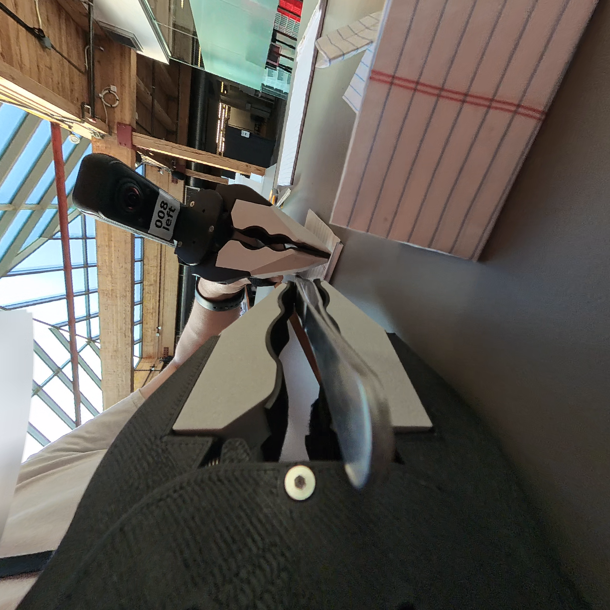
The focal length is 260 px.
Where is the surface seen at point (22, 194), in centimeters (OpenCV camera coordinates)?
(-532.7, -208.9, 483.0)

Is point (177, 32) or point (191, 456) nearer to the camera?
point (191, 456)

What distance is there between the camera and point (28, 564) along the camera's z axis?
20.4cm

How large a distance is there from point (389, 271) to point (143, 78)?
7199mm

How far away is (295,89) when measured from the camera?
0.39 meters

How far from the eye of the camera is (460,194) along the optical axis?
72mm

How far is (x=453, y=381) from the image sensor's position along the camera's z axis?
8.2 centimetres

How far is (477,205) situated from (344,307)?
57 mm

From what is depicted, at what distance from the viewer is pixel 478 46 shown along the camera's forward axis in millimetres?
62

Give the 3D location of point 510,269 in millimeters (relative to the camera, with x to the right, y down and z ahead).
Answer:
(56, -10, 69)

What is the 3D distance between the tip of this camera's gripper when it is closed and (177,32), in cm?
522.2

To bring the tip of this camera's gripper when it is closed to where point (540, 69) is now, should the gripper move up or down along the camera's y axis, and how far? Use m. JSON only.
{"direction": "up", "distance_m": 0.043}

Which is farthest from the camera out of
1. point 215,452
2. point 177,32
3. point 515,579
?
point 177,32

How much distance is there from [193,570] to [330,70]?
13.42 inches

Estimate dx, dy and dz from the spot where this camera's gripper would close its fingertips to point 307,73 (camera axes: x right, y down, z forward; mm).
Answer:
(5, -280, 171)

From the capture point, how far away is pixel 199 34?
3.35 m

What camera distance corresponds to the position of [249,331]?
96 mm

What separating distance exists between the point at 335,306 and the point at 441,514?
0.07 m

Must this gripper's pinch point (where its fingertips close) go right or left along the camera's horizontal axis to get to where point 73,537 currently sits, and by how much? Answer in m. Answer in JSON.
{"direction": "left", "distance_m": 0.040}

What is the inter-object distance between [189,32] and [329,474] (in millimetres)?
5199

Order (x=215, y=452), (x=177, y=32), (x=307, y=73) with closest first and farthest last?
1. (x=215, y=452)
2. (x=307, y=73)
3. (x=177, y=32)

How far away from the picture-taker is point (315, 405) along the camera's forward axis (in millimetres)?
180

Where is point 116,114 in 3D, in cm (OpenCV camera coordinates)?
(-302.9, -306.0, 411.8)

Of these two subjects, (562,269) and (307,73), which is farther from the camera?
(307,73)

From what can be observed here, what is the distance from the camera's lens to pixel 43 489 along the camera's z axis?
0.28 m

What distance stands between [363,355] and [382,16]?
0.09m
